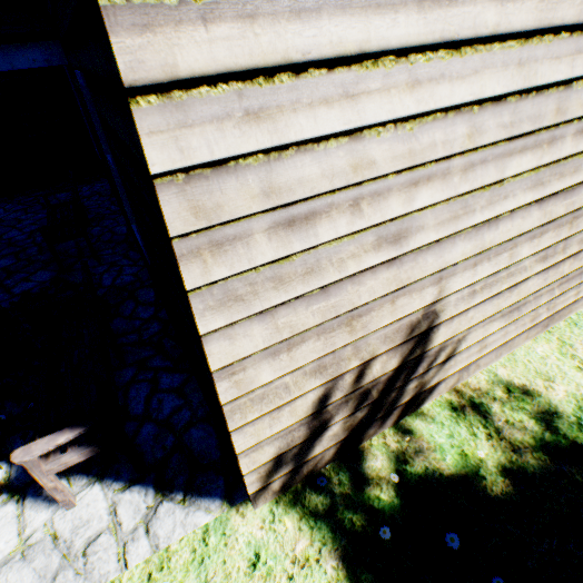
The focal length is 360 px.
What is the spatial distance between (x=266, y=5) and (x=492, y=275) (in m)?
2.23

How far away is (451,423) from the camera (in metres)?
2.90

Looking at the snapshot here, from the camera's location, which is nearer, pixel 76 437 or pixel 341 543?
pixel 341 543

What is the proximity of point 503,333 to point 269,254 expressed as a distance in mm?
2600

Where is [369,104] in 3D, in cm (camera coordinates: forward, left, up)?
(139, -30, 73)

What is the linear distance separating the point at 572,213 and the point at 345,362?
2.11m

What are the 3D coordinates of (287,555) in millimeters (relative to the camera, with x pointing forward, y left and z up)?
(2251, 27, -1662)

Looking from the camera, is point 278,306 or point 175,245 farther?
point 278,306

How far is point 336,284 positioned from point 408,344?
94cm

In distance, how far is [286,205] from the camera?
142 centimetres

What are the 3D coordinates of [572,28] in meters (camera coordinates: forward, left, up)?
(1.74, -1.36, 1.28)

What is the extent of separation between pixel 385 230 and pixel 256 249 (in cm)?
70

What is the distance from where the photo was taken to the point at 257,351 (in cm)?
173

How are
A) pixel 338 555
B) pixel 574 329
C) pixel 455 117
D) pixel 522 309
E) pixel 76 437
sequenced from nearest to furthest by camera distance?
pixel 455 117, pixel 338 555, pixel 76 437, pixel 522 309, pixel 574 329

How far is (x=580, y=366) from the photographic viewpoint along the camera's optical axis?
10.7 feet

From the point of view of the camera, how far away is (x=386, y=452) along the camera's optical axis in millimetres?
2747

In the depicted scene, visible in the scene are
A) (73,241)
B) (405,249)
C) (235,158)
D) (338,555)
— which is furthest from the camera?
(73,241)

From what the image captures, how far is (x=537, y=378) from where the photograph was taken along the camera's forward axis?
10.5 feet

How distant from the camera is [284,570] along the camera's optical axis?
7.19 feet

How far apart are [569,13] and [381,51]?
1129mm

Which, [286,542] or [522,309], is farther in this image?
[522,309]

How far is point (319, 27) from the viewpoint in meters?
1.16

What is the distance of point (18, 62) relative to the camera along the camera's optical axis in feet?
14.2
